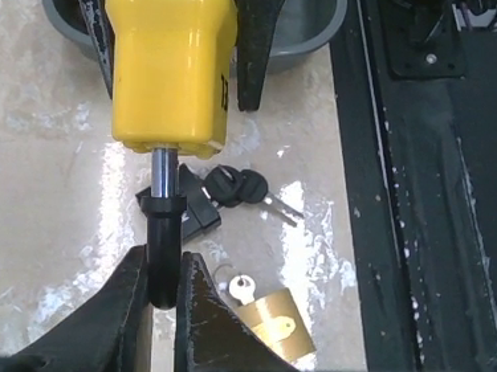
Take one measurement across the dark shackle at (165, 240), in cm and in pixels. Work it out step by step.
True span ≈ 3.8 cm
Opposite edges: (157, 150), (172, 305)
Apparent span = √((172 − 157)² + (305 − 150)²) = 156 px
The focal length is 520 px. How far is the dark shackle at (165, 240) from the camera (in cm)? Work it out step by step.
Distance from the camera = focal length × true span / apparent span = 520 × 3.8 / 156 = 12.7 cm
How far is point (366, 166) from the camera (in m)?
0.448
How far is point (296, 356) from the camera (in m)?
0.371
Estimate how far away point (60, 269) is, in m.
0.405
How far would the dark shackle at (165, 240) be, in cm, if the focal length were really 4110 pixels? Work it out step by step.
Distance from the camera = focal length × true span / apparent span = 4110 × 3.8 / 156 = 100.1 cm
